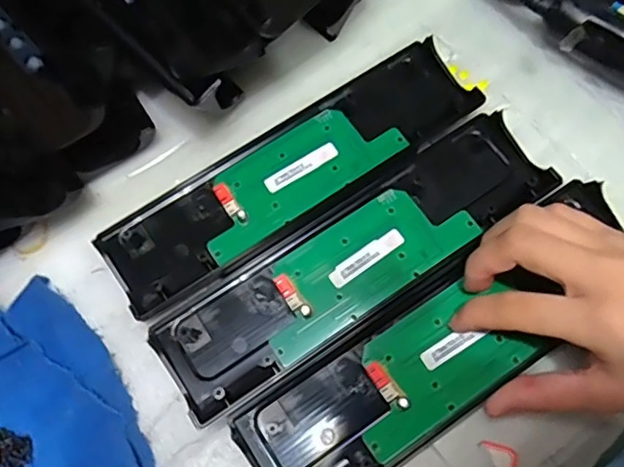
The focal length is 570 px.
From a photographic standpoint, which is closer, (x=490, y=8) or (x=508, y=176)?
(x=508, y=176)

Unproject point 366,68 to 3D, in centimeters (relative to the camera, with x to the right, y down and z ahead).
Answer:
(3.7, -11.3, 39.3)

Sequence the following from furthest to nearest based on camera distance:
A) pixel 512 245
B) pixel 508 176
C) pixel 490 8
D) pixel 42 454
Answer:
pixel 490 8, pixel 508 176, pixel 42 454, pixel 512 245

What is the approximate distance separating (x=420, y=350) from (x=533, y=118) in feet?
0.560

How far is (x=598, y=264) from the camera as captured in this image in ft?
0.866

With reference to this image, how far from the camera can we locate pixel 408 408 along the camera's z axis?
0.981 feet

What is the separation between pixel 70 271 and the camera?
0.350 metres

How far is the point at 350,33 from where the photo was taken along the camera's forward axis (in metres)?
0.400

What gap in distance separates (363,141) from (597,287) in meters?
0.163

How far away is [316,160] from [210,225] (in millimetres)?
77

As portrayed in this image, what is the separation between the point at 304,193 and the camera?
13.86 inches

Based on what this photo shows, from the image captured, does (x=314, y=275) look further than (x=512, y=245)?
Yes

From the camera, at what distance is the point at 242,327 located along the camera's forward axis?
1.092ft

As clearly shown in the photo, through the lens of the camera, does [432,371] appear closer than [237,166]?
Yes

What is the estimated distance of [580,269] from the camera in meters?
0.266

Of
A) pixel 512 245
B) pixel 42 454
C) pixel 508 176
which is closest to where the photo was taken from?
pixel 512 245

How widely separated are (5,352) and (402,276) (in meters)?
0.232

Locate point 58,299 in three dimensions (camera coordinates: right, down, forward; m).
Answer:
(-0.150, 0.039, 0.341)

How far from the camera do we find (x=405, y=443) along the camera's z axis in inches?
11.65

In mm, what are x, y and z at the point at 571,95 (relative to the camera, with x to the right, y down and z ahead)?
(168, -90, 373)

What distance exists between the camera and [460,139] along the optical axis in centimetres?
36.2

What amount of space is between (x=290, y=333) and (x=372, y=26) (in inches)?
8.84

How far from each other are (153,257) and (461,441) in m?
0.205
